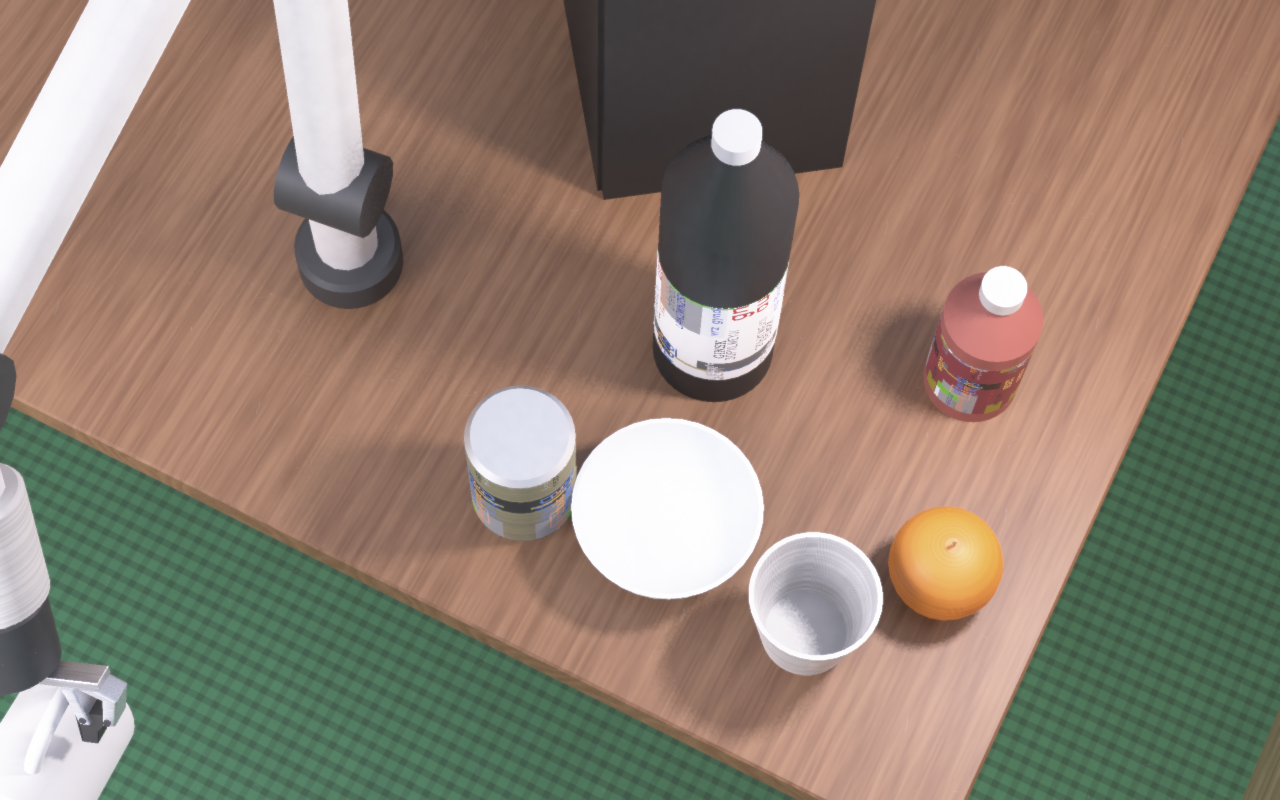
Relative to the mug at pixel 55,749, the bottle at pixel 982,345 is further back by 0.20 m.
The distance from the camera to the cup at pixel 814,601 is 1.58 m.
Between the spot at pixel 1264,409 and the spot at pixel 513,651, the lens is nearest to the spot at pixel 513,651.
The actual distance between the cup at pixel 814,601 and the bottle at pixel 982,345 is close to 0.21 m.
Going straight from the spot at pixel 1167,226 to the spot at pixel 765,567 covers 0.44 m.
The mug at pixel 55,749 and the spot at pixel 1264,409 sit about 1.41 m from each other.
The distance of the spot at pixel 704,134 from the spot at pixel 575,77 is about 0.15 m.
